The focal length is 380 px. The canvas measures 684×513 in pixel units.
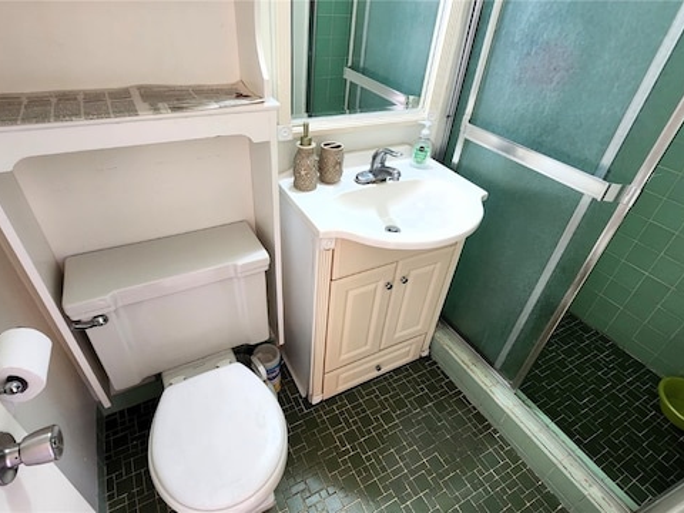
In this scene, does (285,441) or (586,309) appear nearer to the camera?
(285,441)

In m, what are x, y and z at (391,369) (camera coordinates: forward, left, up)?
(1.70, -0.22, -0.50)

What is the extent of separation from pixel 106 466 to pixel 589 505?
161cm

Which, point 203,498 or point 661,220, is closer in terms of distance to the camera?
point 203,498

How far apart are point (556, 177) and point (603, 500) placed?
1.03 metres

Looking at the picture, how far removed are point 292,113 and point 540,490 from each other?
156 cm

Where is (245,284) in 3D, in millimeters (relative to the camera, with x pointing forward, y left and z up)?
(1235, 314, -90)

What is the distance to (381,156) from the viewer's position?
1.33 metres

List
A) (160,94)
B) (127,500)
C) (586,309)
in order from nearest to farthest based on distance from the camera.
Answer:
(160,94), (127,500), (586,309)

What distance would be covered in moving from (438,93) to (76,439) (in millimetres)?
1648

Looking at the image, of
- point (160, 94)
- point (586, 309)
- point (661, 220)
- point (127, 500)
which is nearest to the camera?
point (160, 94)

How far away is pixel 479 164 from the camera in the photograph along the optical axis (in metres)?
1.42

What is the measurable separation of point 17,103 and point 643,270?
87.5 inches

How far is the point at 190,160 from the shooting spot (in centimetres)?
116

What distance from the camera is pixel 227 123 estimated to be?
0.91 metres

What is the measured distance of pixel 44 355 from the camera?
23.3 inches

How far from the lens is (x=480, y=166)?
1.41 meters

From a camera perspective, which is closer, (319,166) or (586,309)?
(319,166)

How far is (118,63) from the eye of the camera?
3.10ft

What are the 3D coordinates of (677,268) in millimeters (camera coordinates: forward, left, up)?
(1584, -1361, -49)

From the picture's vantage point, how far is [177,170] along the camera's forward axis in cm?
115

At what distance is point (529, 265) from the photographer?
4.36ft

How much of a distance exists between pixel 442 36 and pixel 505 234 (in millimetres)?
720
